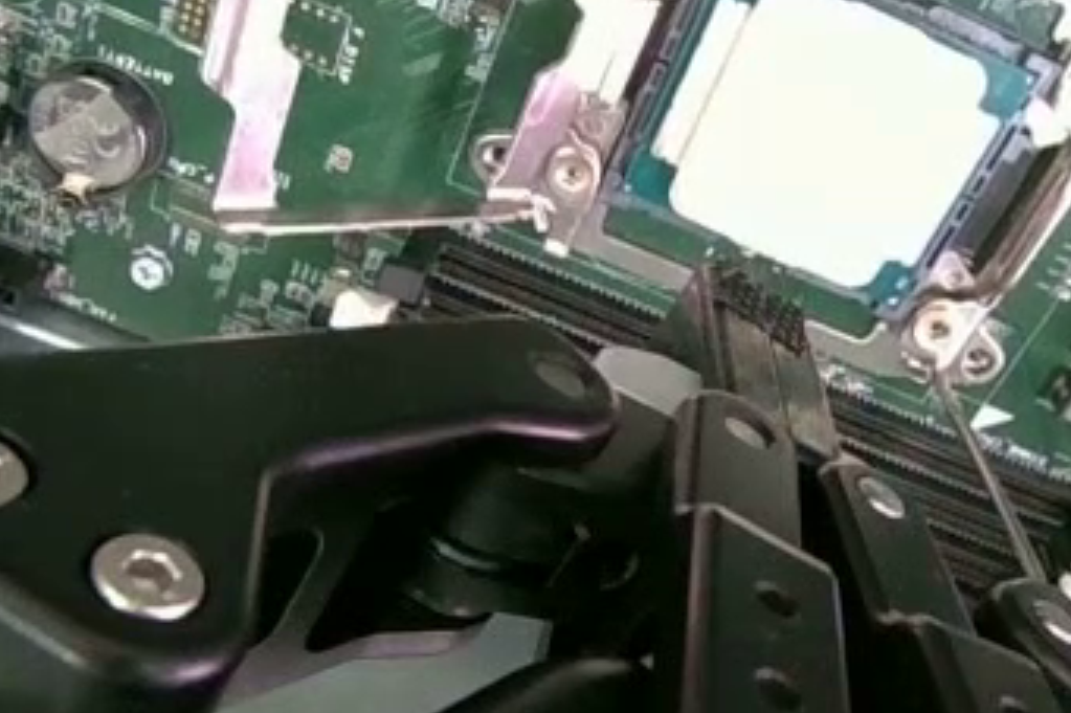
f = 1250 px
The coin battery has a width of 2.3 centimeters.
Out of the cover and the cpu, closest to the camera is the cover.
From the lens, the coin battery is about 20.9 centimeters away.
